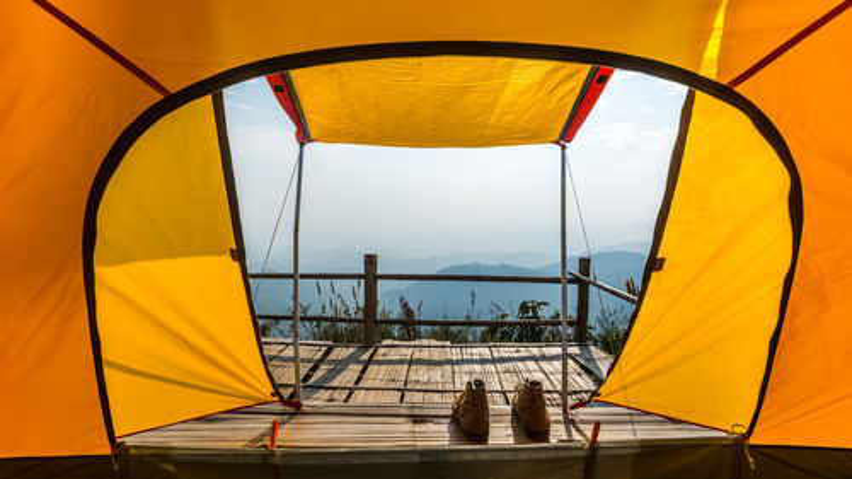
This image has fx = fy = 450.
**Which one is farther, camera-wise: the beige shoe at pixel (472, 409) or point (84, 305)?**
The beige shoe at pixel (472, 409), by depth.

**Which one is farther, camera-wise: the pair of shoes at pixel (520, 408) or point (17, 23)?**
The pair of shoes at pixel (520, 408), by depth.

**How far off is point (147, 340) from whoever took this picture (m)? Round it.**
Its depth is about 1.10 m.

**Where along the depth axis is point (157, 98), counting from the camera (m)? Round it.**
I'd say 0.90 m.

